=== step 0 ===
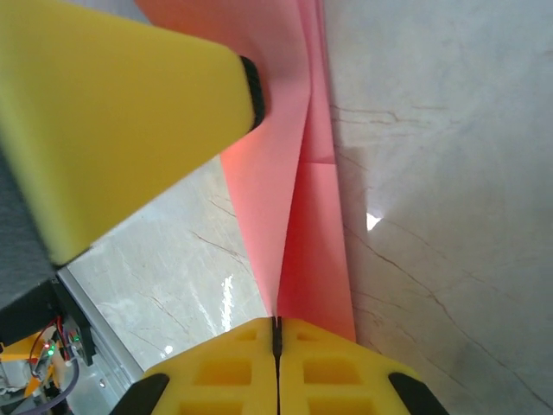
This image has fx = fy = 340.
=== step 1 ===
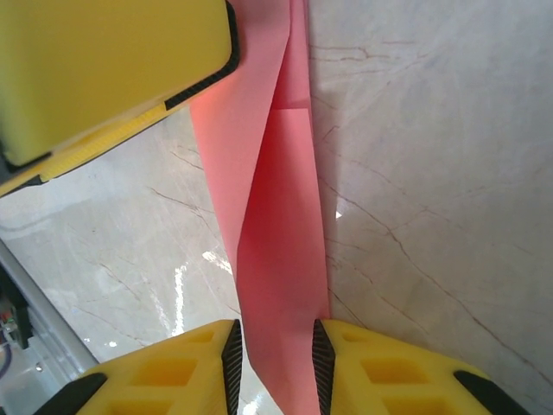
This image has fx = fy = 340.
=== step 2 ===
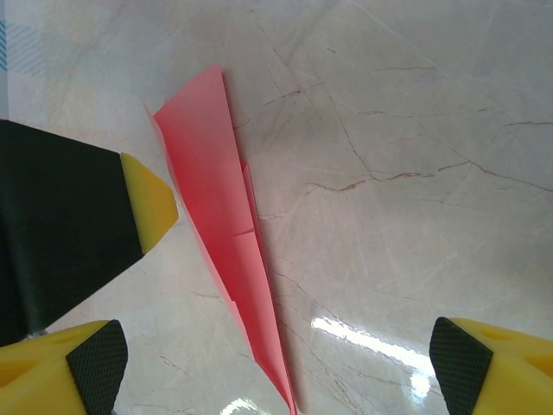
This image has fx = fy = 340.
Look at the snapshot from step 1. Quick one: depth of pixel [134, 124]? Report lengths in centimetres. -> Approximately 7.4 cm
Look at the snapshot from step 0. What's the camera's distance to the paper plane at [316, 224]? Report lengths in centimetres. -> Approximately 8.4 cm
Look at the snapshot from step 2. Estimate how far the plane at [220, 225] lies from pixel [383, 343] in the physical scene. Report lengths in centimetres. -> Approximately 11.1 cm
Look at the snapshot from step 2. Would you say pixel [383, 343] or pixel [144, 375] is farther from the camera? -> Pixel [144, 375]
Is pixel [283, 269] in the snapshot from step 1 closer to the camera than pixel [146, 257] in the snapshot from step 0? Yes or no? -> Yes
